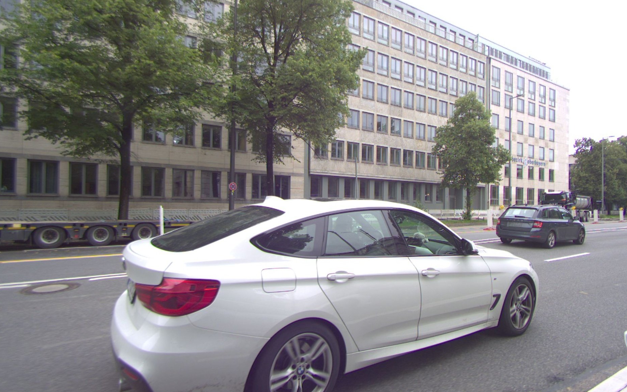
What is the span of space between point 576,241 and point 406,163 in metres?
23.6

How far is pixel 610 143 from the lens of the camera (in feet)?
246

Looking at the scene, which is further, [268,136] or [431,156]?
[431,156]

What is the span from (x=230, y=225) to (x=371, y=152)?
102 feet

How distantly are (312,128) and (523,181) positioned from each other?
4353 centimetres

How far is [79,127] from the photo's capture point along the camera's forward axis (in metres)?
14.2

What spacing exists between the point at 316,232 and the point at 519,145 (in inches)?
2120

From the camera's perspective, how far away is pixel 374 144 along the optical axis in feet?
108

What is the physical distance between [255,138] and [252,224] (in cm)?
1915

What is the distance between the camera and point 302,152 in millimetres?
29045

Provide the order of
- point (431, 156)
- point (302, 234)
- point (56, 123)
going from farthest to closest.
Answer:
point (431, 156) → point (56, 123) → point (302, 234)

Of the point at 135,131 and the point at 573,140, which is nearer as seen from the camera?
the point at 135,131

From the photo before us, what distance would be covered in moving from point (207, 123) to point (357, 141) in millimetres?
13924

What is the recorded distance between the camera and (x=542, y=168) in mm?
50257

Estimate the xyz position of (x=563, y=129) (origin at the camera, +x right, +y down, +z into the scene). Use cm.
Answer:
(4109, -1052, 5409)

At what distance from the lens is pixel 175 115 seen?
1321cm

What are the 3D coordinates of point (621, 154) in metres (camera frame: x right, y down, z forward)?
(73.50, -9.48, 78.46)

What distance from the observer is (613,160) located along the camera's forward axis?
248 feet

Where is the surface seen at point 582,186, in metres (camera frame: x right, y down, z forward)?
(56.17, -2.00, 68.72)

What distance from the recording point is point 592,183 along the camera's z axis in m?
68.9

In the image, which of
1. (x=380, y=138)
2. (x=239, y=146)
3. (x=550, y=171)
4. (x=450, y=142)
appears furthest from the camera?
(x=550, y=171)

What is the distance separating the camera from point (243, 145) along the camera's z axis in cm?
2640

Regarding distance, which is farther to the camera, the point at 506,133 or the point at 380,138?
the point at 506,133
